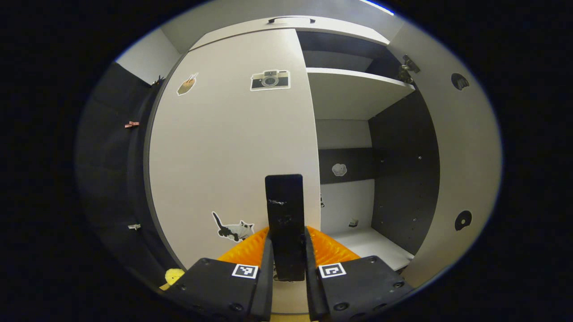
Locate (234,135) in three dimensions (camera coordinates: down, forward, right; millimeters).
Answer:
(-36, 150, -58)

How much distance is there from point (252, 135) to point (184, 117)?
113mm

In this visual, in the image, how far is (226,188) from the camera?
149 millimetres

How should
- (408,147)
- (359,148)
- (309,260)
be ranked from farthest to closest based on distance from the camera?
(359,148) > (408,147) > (309,260)

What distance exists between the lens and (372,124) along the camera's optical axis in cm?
40.5

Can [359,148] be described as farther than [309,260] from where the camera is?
Yes

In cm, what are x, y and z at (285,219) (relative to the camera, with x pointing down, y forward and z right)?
(5.4, 11.3, -0.1)

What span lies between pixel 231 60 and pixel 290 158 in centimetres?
20.1

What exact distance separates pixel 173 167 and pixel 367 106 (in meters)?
0.45

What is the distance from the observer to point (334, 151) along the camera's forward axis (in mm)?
444

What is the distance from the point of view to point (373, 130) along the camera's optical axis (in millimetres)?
410

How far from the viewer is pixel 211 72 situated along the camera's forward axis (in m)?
0.16

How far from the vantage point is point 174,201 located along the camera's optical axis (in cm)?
15.0

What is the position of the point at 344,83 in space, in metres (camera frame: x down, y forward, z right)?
(-0.175, 0.220, 0.111)

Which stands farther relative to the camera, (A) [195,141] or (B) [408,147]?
(B) [408,147]

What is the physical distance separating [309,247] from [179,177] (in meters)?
0.18

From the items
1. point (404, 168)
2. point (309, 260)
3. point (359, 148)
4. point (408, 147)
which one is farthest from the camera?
point (359, 148)

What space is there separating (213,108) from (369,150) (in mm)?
477

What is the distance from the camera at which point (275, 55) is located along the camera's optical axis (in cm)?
15.5

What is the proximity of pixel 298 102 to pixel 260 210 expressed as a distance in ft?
0.47

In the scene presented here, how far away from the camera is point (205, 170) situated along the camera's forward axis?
0.15 metres

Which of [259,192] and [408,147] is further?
[408,147]

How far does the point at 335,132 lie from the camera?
1.462 ft
